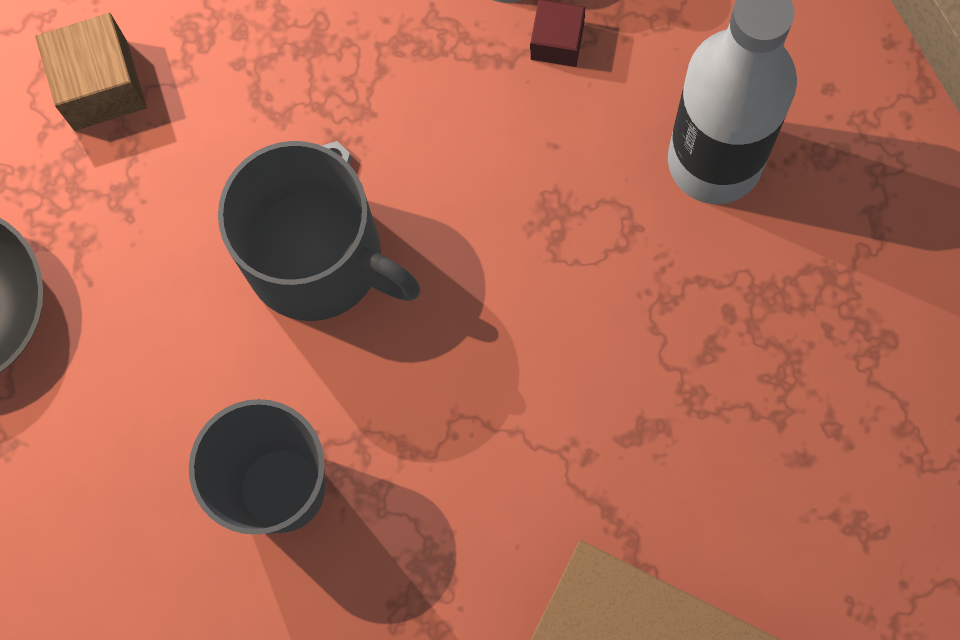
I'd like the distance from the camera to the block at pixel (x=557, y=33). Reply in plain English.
Approximately 1076 mm.
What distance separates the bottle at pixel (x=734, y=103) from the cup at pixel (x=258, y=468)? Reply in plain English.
The distance is about 358 mm.
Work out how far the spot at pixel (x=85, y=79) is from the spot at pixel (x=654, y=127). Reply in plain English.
I'd say 352 mm.
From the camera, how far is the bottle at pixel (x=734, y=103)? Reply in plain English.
That's 927 mm.
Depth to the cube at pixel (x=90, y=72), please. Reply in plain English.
Maybe 1060 mm.
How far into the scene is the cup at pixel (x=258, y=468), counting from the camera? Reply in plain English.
Roughly 1047 mm.
